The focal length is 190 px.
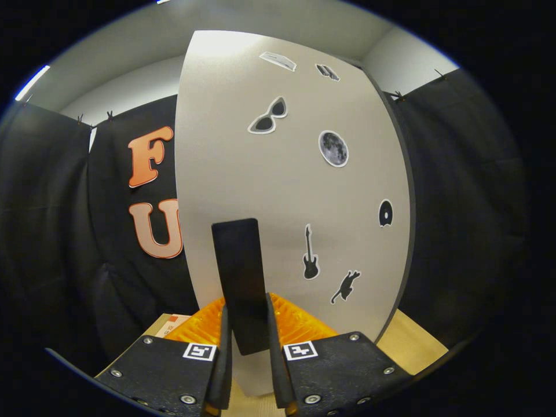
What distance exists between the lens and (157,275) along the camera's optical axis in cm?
66.2

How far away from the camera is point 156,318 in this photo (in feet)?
2.157

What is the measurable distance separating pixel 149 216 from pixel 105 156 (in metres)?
0.501

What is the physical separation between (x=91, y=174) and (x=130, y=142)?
32.7 centimetres

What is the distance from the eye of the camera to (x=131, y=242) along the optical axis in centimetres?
65.3

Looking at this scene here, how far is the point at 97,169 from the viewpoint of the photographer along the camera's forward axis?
0.632m

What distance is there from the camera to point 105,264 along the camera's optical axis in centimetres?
60.7

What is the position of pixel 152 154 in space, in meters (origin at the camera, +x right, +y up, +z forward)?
(-0.529, 0.276, 0.656)

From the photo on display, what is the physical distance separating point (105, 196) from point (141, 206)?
262 mm

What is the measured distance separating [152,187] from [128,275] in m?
0.511

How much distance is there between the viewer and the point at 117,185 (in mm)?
648

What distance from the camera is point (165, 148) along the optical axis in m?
0.657

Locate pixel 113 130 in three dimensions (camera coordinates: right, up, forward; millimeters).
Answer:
(-852, 509, 645)

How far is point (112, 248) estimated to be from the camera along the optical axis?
63.4 centimetres

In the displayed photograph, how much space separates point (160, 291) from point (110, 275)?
30.5 cm

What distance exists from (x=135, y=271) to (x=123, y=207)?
0.351m

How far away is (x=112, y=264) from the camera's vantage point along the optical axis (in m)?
0.624

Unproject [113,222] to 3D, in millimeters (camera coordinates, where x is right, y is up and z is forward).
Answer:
(-763, -69, 643)
